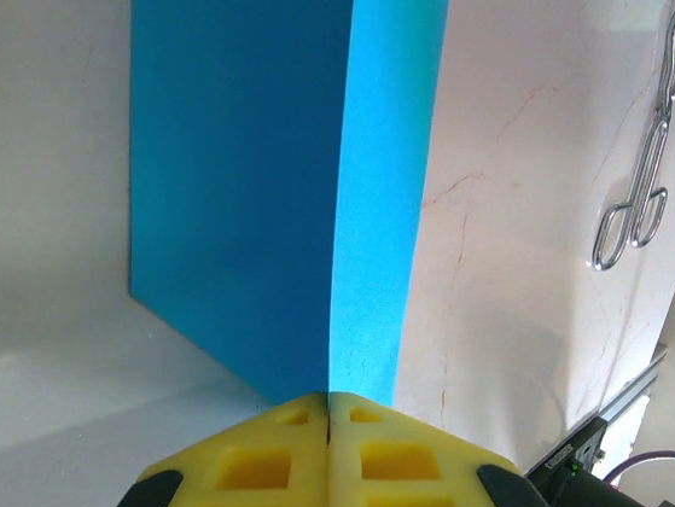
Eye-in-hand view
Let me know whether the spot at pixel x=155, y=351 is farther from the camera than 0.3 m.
No.
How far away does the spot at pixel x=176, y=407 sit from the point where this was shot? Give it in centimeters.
Approximately 12.9 cm.
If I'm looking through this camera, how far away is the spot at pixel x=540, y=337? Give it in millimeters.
Approximately 298 mm.
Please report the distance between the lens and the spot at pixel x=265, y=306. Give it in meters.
Approximately 0.090 m.
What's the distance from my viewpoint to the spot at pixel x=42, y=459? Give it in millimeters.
Approximately 108 mm.
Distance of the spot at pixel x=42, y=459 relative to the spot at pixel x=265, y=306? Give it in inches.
Approximately 2.7 in.
